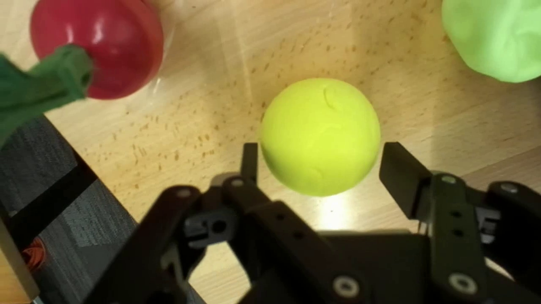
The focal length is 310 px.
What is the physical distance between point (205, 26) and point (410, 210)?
0.139 metres

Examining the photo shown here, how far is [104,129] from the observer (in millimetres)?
196

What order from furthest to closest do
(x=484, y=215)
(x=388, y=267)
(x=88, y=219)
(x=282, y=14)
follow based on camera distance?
(x=88, y=219), (x=282, y=14), (x=484, y=215), (x=388, y=267)

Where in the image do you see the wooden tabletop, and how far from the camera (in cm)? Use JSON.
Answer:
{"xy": [189, 126], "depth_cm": 19.2}

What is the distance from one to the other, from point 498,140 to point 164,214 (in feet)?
0.641

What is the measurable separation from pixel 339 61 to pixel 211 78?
73 mm

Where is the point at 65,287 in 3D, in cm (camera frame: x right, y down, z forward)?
(-82.7, 54.0, 124.9)

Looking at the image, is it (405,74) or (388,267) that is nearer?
(388,267)

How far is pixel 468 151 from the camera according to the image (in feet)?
0.629

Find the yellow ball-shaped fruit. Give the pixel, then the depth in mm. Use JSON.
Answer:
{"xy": [320, 137], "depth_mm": 138}

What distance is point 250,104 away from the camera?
0.185m

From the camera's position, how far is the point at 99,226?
1127 mm

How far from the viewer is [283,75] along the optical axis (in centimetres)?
17.8

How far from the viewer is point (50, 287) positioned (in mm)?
1247

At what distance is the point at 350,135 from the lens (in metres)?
0.139

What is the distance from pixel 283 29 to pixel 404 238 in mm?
124

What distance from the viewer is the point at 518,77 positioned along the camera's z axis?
143 millimetres

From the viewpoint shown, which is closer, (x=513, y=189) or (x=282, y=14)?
(x=513, y=189)

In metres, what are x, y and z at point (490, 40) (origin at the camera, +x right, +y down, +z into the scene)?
(0.093, -0.048, 0.131)
